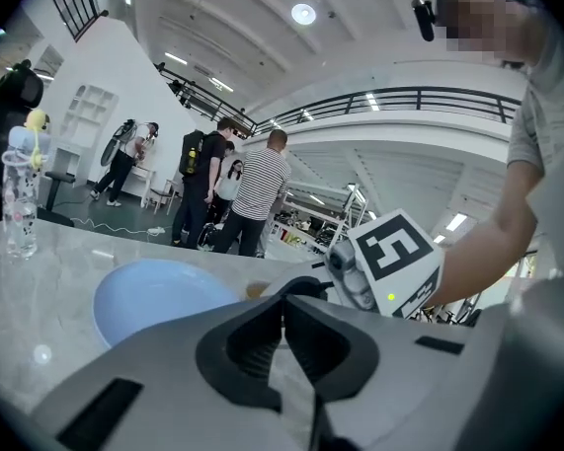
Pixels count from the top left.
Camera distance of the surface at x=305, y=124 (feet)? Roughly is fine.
8 feet
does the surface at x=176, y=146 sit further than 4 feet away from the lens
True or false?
true
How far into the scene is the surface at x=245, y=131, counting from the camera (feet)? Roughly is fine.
17 feet
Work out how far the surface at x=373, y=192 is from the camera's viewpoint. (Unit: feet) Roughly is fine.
12 feet
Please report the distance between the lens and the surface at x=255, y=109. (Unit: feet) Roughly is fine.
19 feet
